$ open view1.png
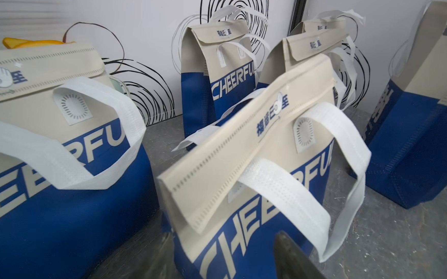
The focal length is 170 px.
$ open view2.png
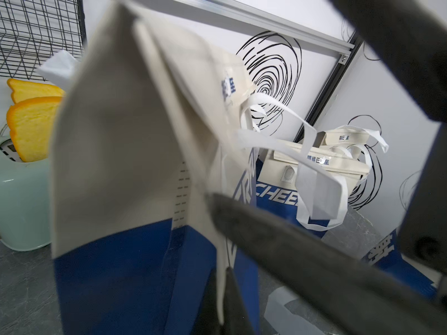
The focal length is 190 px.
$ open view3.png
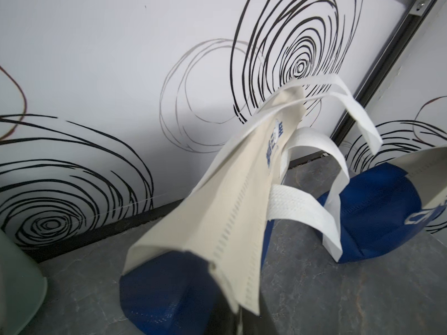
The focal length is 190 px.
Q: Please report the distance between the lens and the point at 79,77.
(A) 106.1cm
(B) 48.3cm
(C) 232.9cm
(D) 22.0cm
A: D
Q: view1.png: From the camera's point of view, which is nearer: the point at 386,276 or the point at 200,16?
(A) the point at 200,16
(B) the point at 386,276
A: B
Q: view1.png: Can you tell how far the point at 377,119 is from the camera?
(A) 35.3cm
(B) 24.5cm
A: A
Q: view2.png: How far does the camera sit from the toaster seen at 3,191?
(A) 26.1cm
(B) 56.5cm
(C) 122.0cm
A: A
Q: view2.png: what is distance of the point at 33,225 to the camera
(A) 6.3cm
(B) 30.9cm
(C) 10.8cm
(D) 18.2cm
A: B
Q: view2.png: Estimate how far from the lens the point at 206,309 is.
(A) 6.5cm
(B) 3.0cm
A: A
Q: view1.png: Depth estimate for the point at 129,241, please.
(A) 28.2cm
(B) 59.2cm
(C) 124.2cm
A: A
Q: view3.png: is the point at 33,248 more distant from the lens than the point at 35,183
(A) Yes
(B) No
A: A
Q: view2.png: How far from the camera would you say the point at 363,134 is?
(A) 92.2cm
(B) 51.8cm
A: B
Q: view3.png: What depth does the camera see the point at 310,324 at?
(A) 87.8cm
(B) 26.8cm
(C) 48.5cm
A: B
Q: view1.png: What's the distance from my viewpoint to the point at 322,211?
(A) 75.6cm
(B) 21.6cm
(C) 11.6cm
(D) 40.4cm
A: C
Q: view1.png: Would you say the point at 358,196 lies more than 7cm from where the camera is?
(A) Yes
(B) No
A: A
